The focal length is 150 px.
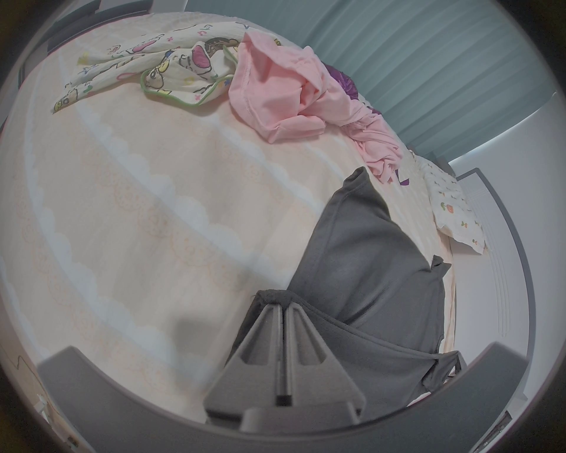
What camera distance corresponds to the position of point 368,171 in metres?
0.250

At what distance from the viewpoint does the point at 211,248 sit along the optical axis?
93mm

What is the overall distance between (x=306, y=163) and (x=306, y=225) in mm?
75

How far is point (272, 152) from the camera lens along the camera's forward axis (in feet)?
0.468

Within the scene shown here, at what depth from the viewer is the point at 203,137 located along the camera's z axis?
11.0cm

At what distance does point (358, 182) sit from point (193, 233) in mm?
184

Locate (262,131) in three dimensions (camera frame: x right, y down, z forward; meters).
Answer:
(-0.020, -0.091, 0.132)

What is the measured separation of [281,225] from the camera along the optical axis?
0.406ft

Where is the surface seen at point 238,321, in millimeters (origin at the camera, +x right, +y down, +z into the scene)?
(-28, 61, 87)

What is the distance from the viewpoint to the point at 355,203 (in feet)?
0.566

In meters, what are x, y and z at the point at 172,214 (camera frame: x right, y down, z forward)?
(-0.071, -0.008, 0.085)

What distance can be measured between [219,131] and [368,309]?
0.227m

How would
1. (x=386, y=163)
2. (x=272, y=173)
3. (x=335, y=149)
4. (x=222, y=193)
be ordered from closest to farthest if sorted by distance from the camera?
1. (x=222, y=193)
2. (x=272, y=173)
3. (x=335, y=149)
4. (x=386, y=163)

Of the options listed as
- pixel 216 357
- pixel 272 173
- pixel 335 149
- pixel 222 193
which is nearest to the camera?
pixel 216 357

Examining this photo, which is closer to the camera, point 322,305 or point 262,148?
point 322,305

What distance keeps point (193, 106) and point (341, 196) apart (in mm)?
173

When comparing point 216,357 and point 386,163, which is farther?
point 386,163

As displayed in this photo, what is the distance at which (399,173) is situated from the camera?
389mm

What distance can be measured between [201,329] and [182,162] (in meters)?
0.114

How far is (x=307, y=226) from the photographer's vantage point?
0.137 meters

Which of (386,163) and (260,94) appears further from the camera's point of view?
(386,163)

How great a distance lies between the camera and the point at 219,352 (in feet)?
0.244

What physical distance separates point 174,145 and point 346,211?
0.571 ft
